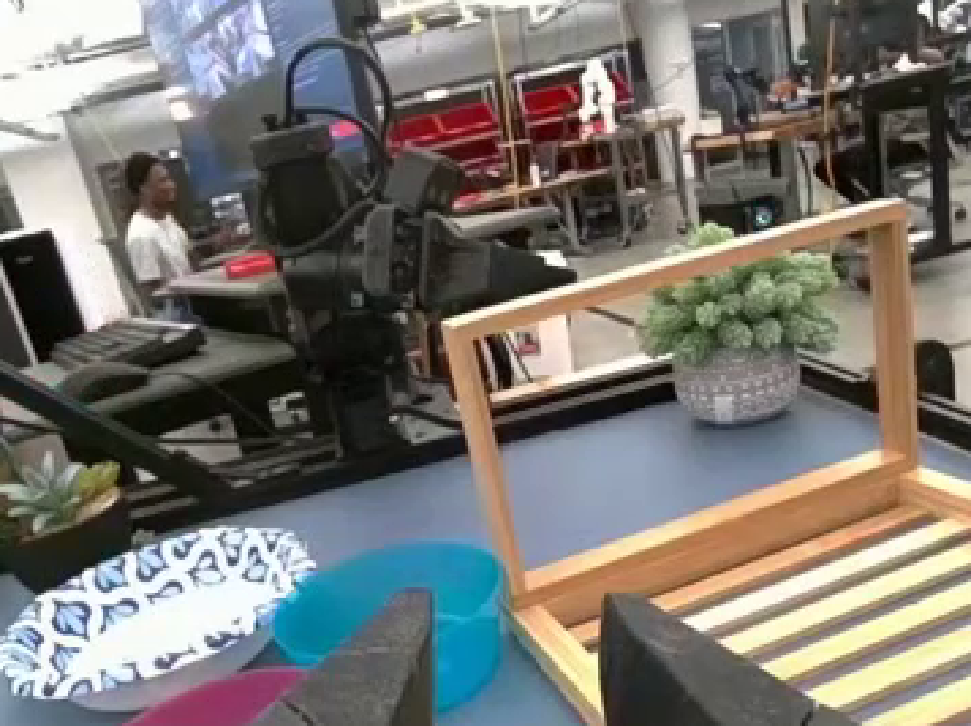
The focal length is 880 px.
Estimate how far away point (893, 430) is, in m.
0.502
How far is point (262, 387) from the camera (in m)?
1.085
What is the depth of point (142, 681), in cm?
46.5
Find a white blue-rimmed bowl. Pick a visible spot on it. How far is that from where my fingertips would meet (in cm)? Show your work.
Where the fingertips would meet: at (518, 625), depth ≈ 10.9 cm
White blue-rimmed bowl: at (145, 626), depth ≈ 56.6 cm
Ahead = object depth - fingertip depth = 56.6 - 10.9 = 45.7 cm
Right of the fingertips ≈ -19.6 cm
Down from the fingertips ≈ 7.9 cm
Distance = sqrt(ahead^2 + right^2 + down^2) = sqrt(45.7^2 + (-19.6)^2 + 7.9^2) = 50.3 cm
